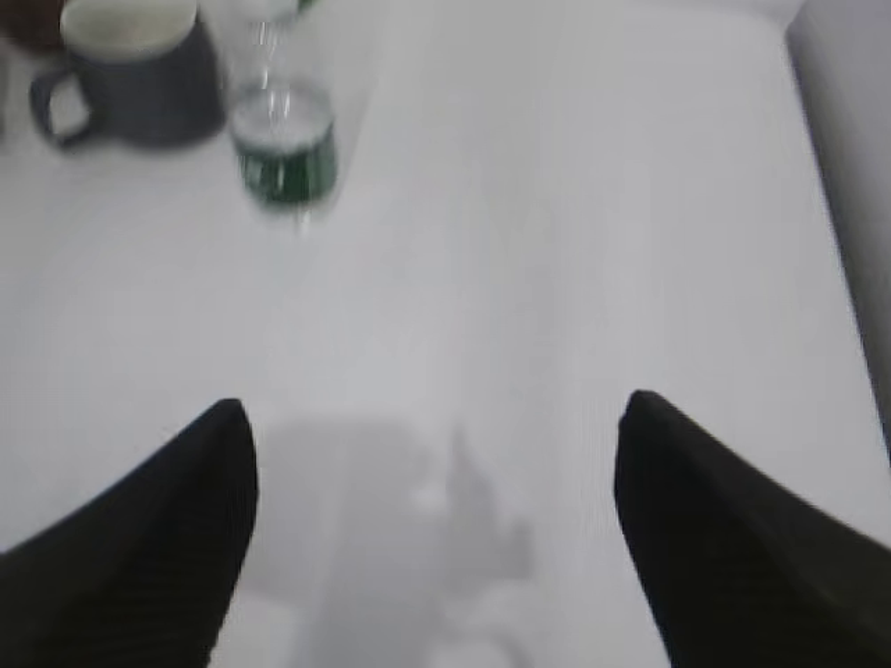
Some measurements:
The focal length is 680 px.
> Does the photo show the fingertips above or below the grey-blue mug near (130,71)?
Below
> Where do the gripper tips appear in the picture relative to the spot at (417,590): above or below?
Above
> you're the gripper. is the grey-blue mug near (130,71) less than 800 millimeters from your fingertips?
Yes
